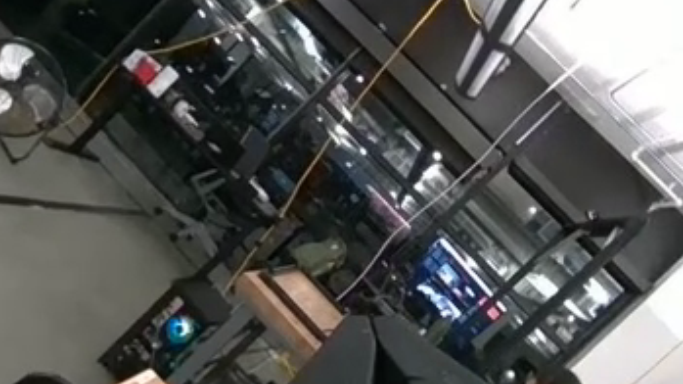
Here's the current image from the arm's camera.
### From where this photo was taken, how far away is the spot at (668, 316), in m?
3.88 meters

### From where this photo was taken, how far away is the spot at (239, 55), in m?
4.51 meters

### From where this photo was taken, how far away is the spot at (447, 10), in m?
4.37 meters

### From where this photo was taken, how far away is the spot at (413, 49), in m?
4.37 meters

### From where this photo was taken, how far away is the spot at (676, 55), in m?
3.23 meters

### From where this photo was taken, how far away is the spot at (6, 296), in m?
2.67 meters

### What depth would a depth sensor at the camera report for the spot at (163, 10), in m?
4.62 meters

